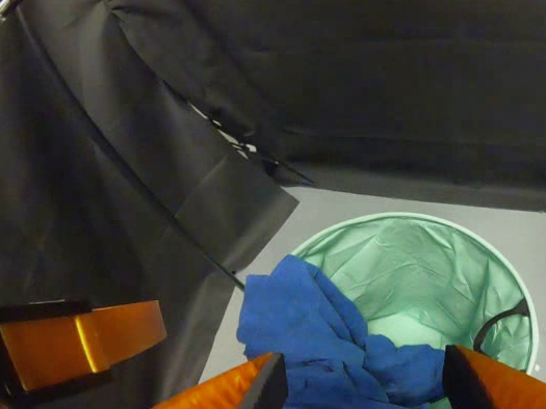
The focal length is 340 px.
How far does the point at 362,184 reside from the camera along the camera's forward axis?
4.256 feet

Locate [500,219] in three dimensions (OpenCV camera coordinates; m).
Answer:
(0.826, 0.057, 1.014)

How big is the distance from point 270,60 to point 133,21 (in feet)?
1.39

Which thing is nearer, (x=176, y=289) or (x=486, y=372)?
(x=486, y=372)

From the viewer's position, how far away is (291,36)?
76.8 centimetres

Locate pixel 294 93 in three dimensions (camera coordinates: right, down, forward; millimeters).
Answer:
(52, -378, 958)

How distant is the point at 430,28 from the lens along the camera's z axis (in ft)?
2.01

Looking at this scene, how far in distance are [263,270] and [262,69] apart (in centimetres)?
88.1

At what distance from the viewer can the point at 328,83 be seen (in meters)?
0.88

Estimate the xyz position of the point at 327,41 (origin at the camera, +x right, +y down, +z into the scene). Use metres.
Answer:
(0.111, -0.471, 0.746)

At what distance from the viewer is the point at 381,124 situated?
37.78 inches

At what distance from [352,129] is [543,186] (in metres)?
0.75

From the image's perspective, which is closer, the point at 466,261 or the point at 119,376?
the point at 466,261

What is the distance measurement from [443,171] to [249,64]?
0.77 metres

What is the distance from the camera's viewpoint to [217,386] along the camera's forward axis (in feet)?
0.38

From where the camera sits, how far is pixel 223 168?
3.943ft

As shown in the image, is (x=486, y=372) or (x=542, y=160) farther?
(x=542, y=160)

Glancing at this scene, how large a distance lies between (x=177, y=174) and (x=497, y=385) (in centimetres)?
111.2

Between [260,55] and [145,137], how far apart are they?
43.1cm

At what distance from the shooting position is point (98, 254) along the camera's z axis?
3.560ft

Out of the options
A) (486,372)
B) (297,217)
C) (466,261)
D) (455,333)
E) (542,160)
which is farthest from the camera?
(297,217)

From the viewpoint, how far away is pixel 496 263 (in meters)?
0.43

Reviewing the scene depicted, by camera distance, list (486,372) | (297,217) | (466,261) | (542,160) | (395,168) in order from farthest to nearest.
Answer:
(297,217), (395,168), (542,160), (466,261), (486,372)
